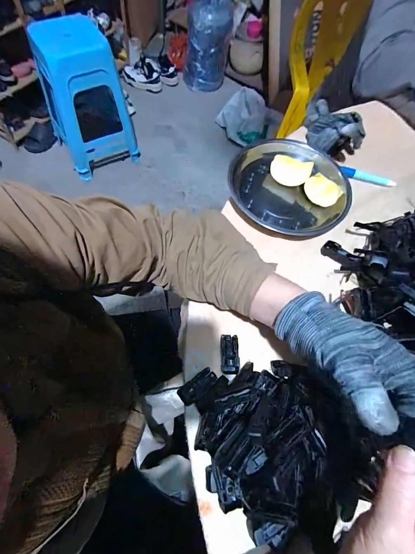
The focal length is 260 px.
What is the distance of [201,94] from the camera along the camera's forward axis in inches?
80.76

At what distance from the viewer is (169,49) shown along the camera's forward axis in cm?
213.5

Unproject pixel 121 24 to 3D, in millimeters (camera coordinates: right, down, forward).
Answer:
(-611, -1689, 1915)

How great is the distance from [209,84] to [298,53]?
1170 millimetres

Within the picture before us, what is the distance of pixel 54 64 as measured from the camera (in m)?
1.184

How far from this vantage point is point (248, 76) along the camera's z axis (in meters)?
2.279

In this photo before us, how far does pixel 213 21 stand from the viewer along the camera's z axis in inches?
71.72

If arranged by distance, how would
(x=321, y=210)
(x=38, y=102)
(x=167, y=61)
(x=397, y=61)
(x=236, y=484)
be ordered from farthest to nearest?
1. (x=167, y=61)
2. (x=38, y=102)
3. (x=397, y=61)
4. (x=321, y=210)
5. (x=236, y=484)

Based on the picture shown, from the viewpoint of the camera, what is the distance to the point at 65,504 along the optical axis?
211 mm

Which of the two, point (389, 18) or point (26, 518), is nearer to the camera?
point (26, 518)

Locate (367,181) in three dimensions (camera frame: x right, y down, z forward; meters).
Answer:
(0.270, -0.156, 0.486)

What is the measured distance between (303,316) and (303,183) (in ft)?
0.943

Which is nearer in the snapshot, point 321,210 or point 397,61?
point 321,210

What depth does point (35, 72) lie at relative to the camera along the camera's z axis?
1438 millimetres

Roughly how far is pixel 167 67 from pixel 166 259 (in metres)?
2.408

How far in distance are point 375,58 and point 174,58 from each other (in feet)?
6.693

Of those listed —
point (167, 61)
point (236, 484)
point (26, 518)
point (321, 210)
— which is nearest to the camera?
point (26, 518)

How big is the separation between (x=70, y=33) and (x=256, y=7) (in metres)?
1.487

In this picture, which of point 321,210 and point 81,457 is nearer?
point 81,457

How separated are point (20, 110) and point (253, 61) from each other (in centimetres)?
170.4

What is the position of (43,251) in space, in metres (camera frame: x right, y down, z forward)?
(-0.138, -0.019, 0.209)

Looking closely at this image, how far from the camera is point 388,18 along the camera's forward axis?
0.601 metres

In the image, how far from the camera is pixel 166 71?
6.776ft
